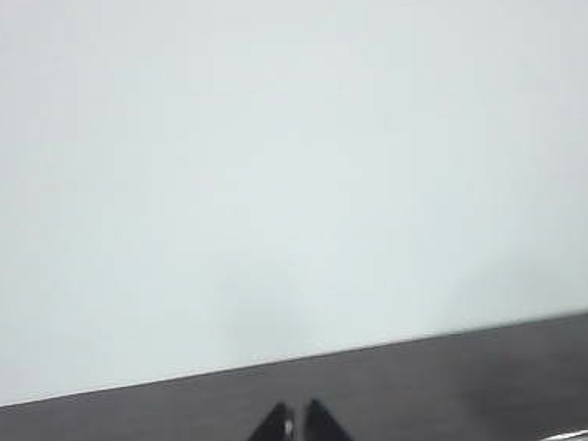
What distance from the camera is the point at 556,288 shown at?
821 mm

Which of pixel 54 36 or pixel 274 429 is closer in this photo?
pixel 274 429

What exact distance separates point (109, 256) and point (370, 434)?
321 millimetres

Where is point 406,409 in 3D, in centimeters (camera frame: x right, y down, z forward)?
(11.3, 19.0, 69.6)

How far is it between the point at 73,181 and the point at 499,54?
44.1 centimetres

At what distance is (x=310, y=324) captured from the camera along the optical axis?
2.611 ft

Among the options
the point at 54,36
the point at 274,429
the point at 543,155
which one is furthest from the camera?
the point at 543,155

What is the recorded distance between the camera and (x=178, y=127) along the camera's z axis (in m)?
0.693

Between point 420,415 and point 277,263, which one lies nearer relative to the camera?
point 420,415

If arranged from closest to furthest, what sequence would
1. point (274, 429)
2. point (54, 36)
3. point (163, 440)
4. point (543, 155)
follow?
point (274, 429) < point (54, 36) < point (163, 440) < point (543, 155)

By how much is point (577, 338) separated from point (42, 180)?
0.597 m

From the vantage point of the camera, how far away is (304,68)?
2.265 feet

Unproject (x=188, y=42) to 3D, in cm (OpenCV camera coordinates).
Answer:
(-9.9, -16.6, 66.7)

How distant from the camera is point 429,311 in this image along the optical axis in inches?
31.92

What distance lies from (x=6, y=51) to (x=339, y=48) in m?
0.305

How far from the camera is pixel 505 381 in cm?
72.0

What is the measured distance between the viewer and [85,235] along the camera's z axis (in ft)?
2.362

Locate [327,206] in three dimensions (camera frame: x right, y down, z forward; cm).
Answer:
(3.5, -1.5, 74.4)

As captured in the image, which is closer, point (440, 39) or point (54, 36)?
point (54, 36)

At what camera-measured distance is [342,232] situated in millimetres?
758

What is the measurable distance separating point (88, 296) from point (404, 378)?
0.348 meters

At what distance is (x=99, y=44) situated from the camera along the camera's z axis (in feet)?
2.154

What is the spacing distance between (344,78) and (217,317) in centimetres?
29.3
